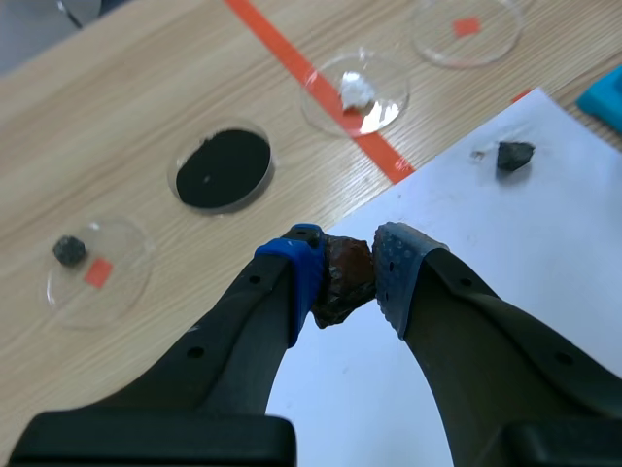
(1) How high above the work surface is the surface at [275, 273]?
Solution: 15.5 centimeters
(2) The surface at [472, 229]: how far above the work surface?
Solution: 0.0 centimeters
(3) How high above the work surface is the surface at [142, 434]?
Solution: 20.2 centimeters
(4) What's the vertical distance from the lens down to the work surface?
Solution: 25.2 centimeters
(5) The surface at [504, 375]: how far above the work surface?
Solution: 16.3 centimeters
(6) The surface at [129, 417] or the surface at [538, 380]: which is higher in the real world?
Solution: the surface at [129, 417]
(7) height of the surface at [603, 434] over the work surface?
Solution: 19.2 centimeters
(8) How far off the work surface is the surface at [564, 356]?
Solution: 16.9 centimeters
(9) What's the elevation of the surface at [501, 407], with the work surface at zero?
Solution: 15.9 centimeters
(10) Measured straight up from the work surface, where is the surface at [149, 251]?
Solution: 0.0 centimeters
